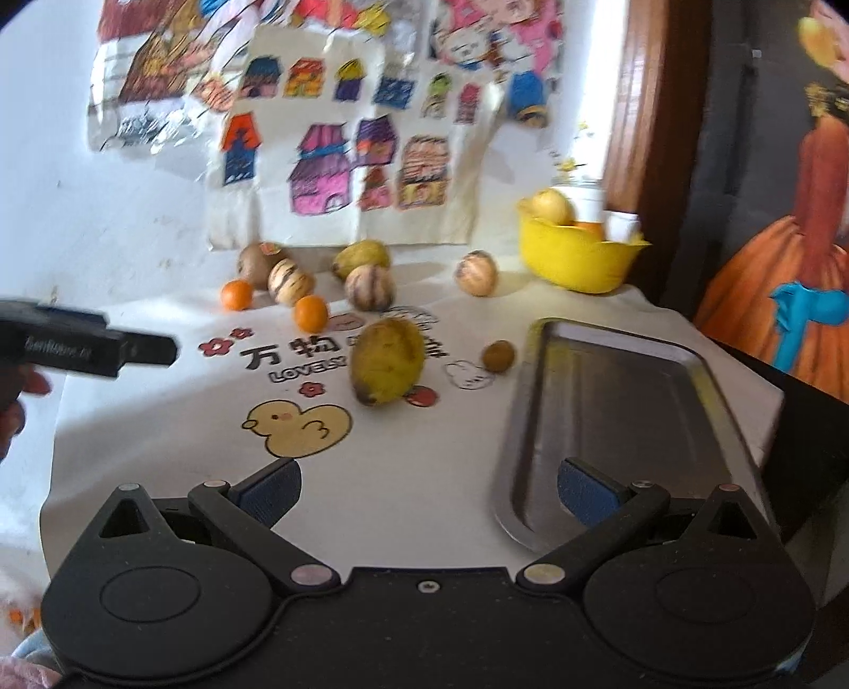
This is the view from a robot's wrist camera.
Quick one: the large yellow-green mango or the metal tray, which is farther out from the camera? The metal tray
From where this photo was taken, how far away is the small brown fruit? About 327 mm
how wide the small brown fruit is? About 28 mm
